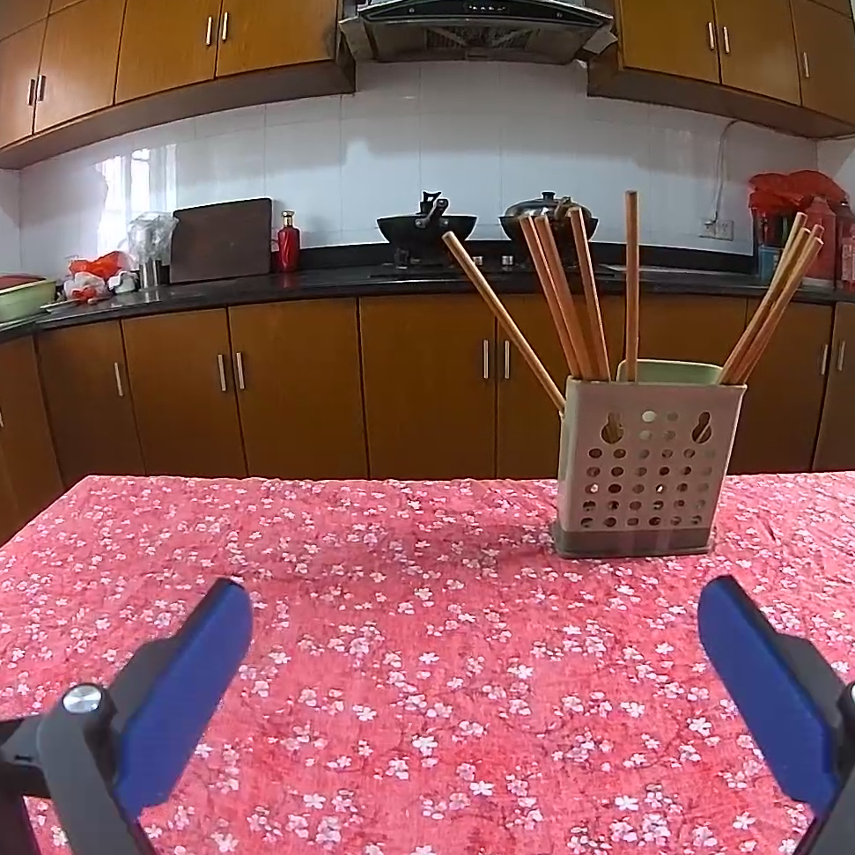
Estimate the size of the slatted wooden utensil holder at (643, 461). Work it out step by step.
Actual span ~ 15.0 cm
Edge pixels: (639, 555), (657, 361)
Span in the image = sqrt((657 - 639)**2 + (555 - 361)**2) = 195 px
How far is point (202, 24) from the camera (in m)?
1.184
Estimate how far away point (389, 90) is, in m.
1.650
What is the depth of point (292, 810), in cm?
18.7
